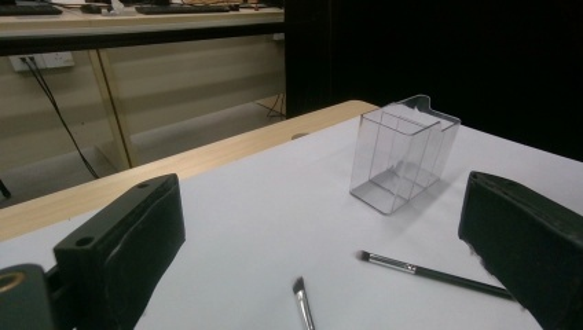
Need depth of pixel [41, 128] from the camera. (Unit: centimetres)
I'd estimate 112.0 centimetres.
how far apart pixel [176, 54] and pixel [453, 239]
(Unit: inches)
About 54.5 inches, straight-line.
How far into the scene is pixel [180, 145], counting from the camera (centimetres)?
Close to 174.9 centimetres.
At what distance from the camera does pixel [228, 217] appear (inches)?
12.4 inches or so.
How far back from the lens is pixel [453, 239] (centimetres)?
Roughly 30.2 centimetres.
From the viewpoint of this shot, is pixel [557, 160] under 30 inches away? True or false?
True
